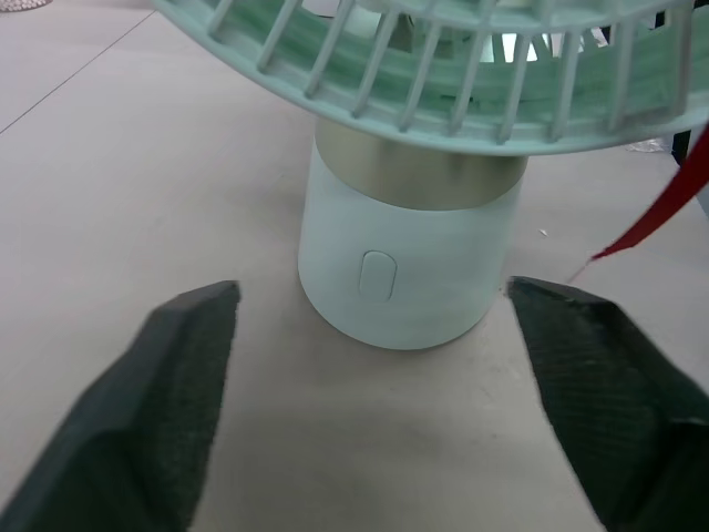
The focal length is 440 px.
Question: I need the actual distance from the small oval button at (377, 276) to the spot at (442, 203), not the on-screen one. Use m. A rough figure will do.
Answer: Around 0.03 m

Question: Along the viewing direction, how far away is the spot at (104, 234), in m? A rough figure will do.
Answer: Around 0.19 m

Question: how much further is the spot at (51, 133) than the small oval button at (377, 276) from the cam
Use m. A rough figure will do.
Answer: Around 0.11 m

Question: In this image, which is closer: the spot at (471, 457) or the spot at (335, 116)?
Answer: The spot at (335, 116)

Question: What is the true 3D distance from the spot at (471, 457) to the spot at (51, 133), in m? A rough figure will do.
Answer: Around 0.27 m

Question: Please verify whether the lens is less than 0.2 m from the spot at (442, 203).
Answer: Yes

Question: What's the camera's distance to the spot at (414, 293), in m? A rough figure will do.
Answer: Around 0.14 m

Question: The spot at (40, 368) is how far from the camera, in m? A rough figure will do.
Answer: Around 0.14 m

